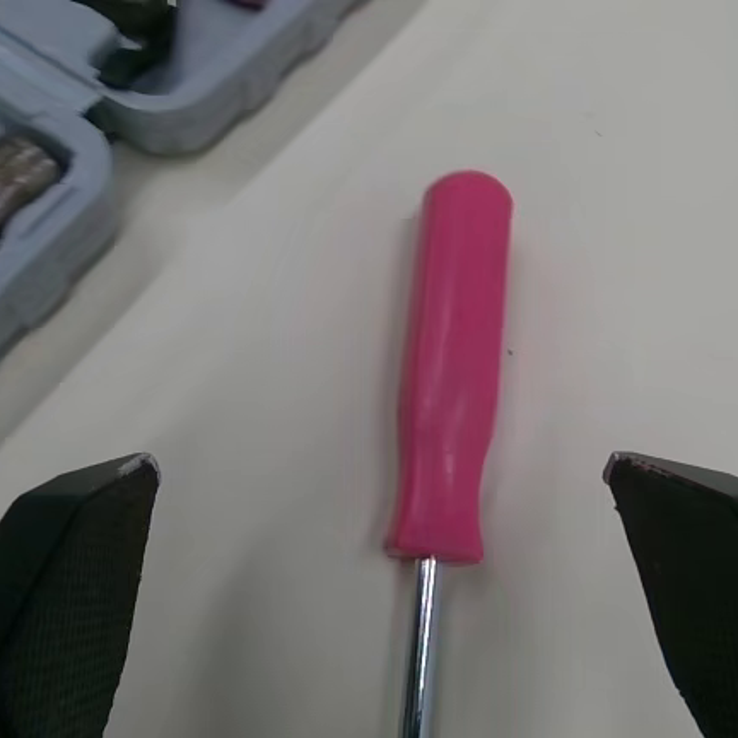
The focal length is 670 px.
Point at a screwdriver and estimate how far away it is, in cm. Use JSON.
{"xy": [453, 429], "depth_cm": 12.7}
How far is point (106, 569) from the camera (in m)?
0.079
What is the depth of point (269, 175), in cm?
15.8
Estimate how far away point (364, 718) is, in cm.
11.9
